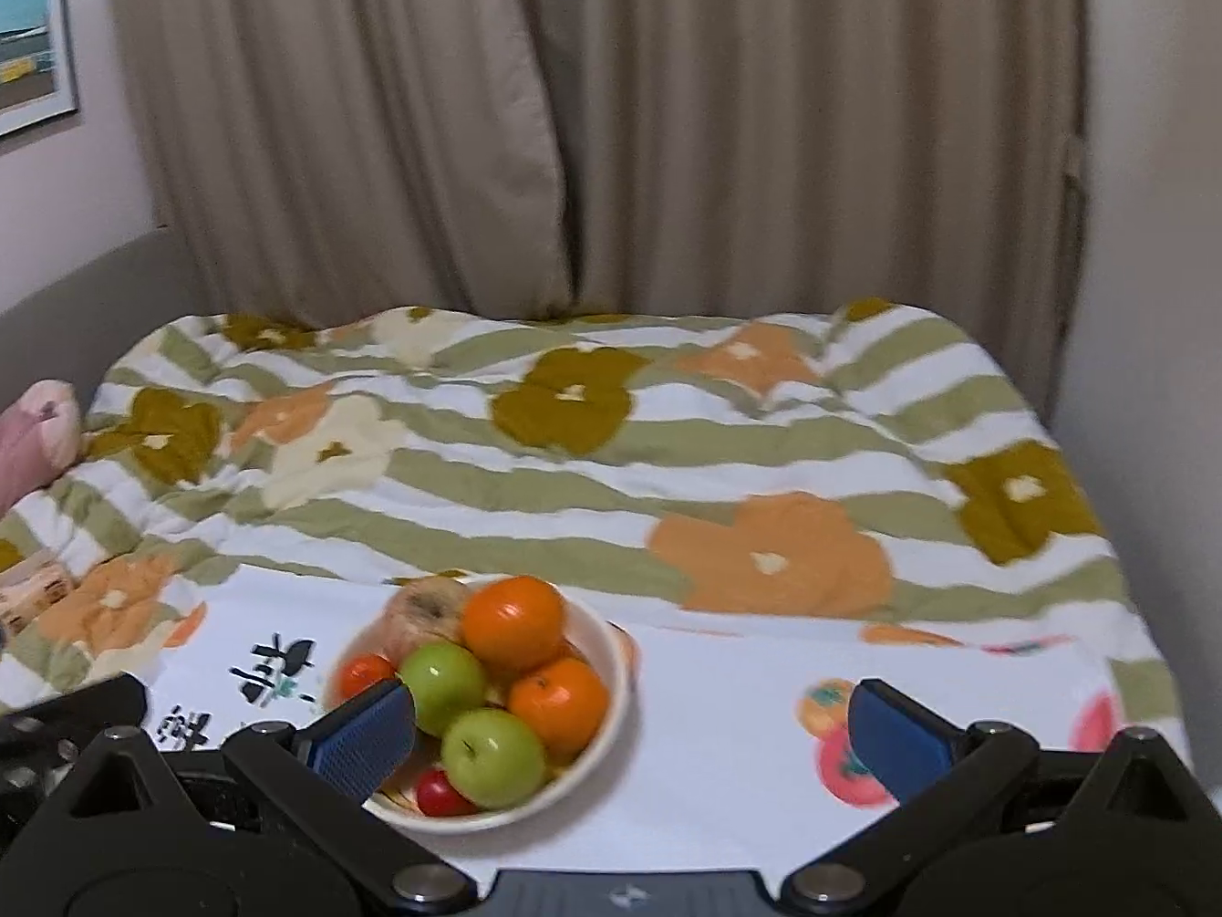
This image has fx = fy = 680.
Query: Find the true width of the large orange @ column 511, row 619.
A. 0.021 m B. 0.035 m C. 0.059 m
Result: C. 0.059 m
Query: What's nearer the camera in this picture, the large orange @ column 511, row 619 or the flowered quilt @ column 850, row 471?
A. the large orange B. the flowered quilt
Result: A. the large orange
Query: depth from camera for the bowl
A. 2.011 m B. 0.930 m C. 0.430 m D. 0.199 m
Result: C. 0.430 m
